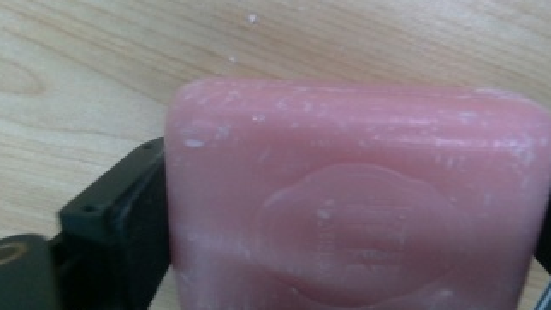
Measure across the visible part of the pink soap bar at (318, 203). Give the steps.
Real size ≈ 7.2 cm
Endpoints: (170, 200), (543, 210)
Apparent size = sqrt((543 - 170)^2 + (210 - 200)^2) = 373 px
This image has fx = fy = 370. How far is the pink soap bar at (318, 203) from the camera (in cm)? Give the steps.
Distance from the camera = focal length * real size / apparent size = 370 * 7.2 / 373 = 7.1 cm
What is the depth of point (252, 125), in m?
0.07
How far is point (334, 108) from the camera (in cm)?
6.5
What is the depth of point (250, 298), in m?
0.07
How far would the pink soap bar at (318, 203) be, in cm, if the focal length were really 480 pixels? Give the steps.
Distance from the camera = focal length * real size / apparent size = 480 * 7.2 / 373 = 9.3 cm
